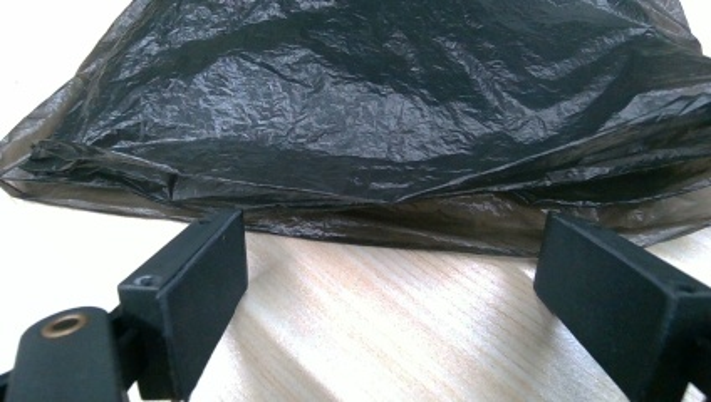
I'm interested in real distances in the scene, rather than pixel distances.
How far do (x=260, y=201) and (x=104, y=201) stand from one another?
0.242 ft

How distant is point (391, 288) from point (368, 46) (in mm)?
87

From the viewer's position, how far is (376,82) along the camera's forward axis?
0.12 metres

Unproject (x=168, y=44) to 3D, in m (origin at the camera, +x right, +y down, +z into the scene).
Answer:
(-0.072, -0.060, 0.139)

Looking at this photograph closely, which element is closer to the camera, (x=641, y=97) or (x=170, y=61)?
(x=641, y=97)

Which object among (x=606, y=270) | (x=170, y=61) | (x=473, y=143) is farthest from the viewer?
(x=170, y=61)

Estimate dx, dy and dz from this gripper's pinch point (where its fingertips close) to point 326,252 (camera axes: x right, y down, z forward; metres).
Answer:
(-0.019, 0.012, 0.017)

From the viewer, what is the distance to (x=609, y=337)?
3.03 inches

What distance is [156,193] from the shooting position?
0.13 metres

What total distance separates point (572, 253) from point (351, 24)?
10.7 cm

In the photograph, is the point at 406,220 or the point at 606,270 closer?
the point at 606,270

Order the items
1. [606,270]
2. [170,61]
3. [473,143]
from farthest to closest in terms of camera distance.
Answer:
1. [170,61]
2. [473,143]
3. [606,270]

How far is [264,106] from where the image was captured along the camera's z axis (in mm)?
118

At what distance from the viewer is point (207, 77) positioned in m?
0.12

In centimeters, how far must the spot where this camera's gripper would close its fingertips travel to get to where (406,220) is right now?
1.1

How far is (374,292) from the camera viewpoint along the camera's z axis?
0.13m

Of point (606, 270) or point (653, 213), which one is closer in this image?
point (606, 270)

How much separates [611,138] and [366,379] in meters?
0.10

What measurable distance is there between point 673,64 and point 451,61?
59 mm

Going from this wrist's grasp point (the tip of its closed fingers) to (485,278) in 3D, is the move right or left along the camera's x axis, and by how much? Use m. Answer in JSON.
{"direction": "right", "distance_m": 0.035}

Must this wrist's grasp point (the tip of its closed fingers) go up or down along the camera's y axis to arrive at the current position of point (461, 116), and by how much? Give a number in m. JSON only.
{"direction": "up", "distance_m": 0.031}

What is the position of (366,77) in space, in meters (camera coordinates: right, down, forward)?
(0.004, -0.040, 0.117)

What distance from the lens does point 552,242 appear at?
0.10 metres

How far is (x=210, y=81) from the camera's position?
0.407 ft

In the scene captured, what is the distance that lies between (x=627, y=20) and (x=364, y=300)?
0.13m

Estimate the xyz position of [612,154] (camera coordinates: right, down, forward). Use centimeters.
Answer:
(6.8, -1.2, 9.5)

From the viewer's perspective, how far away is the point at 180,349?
0.230ft
